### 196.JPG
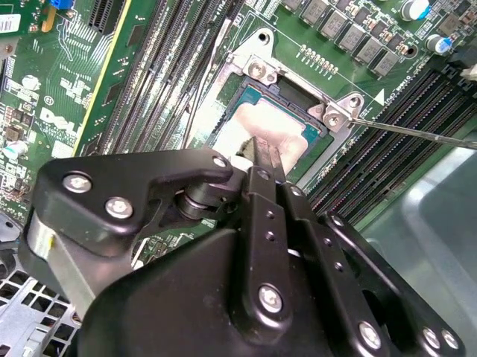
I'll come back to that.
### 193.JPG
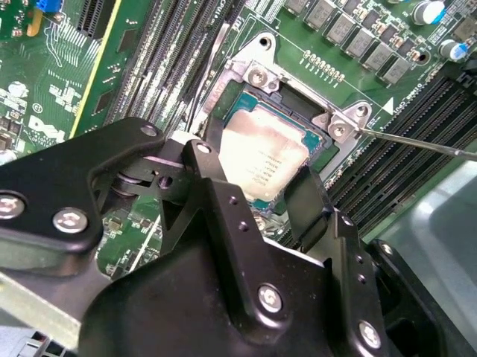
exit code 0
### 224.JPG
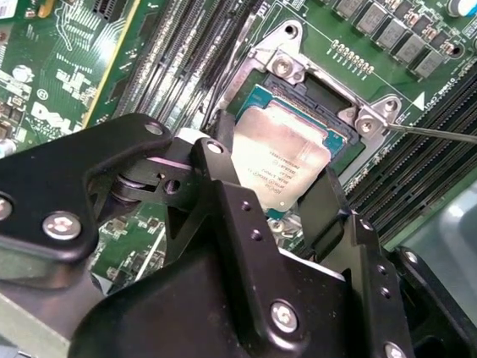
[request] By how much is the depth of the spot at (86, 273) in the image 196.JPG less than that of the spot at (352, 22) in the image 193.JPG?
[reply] 56 mm
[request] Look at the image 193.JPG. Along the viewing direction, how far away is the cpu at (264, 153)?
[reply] approximately 145 mm
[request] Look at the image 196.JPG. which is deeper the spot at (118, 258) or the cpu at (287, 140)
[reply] the cpu at (287, 140)
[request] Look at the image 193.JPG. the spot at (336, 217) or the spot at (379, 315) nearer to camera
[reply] the spot at (379, 315)
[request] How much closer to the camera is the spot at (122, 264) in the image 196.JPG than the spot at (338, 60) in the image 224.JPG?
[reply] 73 mm
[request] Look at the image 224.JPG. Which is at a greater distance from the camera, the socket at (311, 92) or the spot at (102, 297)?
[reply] the socket at (311, 92)
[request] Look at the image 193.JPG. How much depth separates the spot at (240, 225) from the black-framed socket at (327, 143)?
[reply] approximately 70 mm
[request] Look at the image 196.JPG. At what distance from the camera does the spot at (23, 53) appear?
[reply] approximately 148 mm
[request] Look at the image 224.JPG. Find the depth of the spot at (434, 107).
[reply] approximately 148 mm
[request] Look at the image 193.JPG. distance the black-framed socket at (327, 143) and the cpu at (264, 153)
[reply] approximately 32 mm
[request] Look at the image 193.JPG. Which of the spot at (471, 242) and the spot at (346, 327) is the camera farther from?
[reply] the spot at (471, 242)
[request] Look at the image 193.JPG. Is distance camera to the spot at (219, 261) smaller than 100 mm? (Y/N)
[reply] Y
